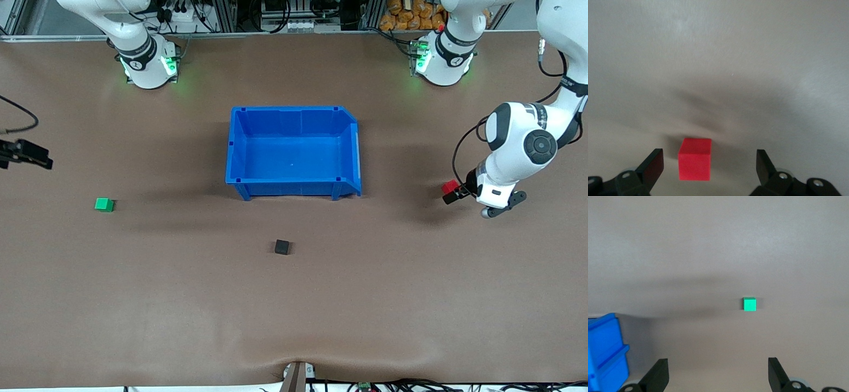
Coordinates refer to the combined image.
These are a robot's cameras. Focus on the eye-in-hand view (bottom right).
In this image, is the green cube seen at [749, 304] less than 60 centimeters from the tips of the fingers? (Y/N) Y
